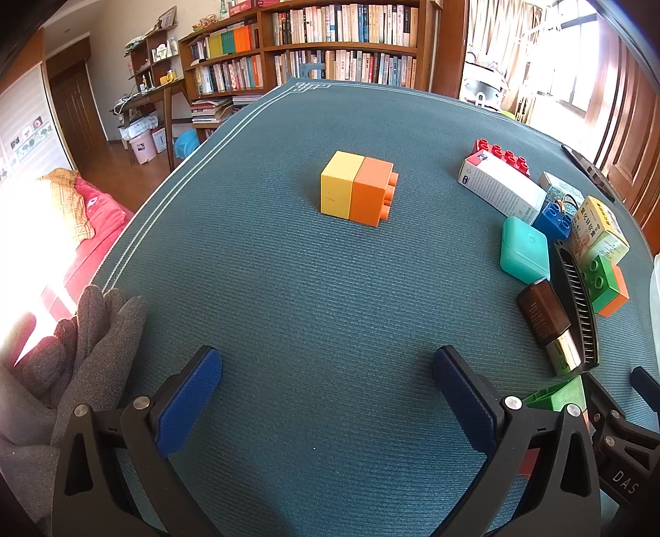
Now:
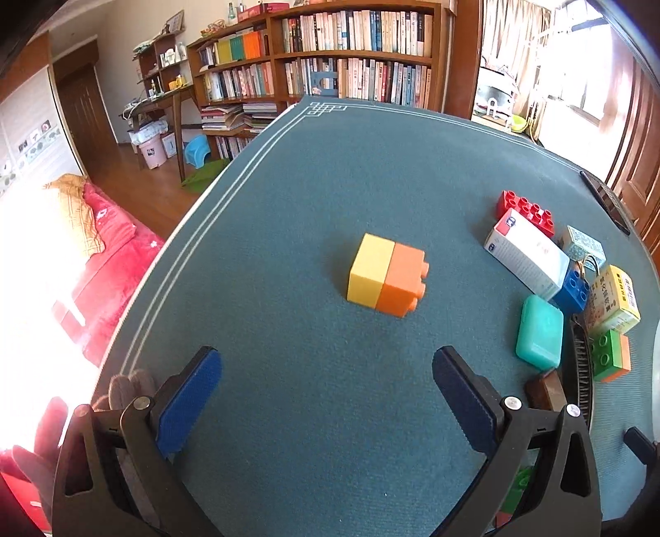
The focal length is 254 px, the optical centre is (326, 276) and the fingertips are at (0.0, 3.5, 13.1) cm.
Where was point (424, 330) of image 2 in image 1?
[400, 238]
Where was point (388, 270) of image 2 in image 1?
[357, 173]
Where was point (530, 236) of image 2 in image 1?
[504, 169]
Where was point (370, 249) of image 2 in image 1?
[341, 159]
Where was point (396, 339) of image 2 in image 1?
[371, 244]
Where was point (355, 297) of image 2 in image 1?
[329, 209]
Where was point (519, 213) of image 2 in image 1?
[492, 154]
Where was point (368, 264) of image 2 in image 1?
[338, 168]
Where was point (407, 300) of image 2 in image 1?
[378, 205]
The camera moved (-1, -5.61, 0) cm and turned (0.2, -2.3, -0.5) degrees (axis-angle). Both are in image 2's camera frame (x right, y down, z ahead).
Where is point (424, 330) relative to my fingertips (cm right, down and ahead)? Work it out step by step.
Match in image 1: (400, 238)
Lens distortion: small
Corrected for the turn = (400, 238) rotated by (-0.2, 2.3, 0.5) degrees = (411, 239)
Disparity in y = 239 - 330 = -91 px
Pixels from centre = 239 - 276 = -37 px
Depth = (focal length * move down - pixels from centre * move ahead) / disparity = (254 * (-5.61) - (-37) * 0) / (-91) = (-1424.94 - 0) / (-91) = -1424.94 / (-91) = 15.7 cm
Right of the camera ≈ 6.5 cm
Down from the camera ≈ 3.6 cm
Offset = (right, down, depth) - fingertips = (6.5, 3.6, 15.7) - (0.0, 3.5, 13.1) = (6.5, 0.1, 2.6) cm
Between the fingers? no
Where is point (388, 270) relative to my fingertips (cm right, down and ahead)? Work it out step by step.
Match in image 1: (357, 173)
Lens distortion: small
Corrected for the turn = (357, 173) rotated by (-0.2, 2.3, 0.5) degrees = (368, 174)
Disparity in y = 174 - 270 = -96 px
Pixels from centre = 174 - 276 = -102 px
Depth = (focal length * move down - pixels from centre * move ahead) / disparity = (254 * (-5.61) - (-102) * 0) / (-96) = (-1424.94 - 0) / (-96) = -1424.94 / (-96) = 14.8 cm
Right of the camera = (x - centre x) * depth / focal length = (388 - 326) * 14.8 / 254 = 3.6 cm
Down from the camera = (y - centre y) * depth / focal length = (270 - 276) * 14.8 / 254 = -0.3 cm
Offset = (right, down, depth) - fingertips = (3.6, -0.3, 14.8) - (0.0, 3.5, 13.1) = (3.6, -3.8, 1.7) cm
Between the fingers? no
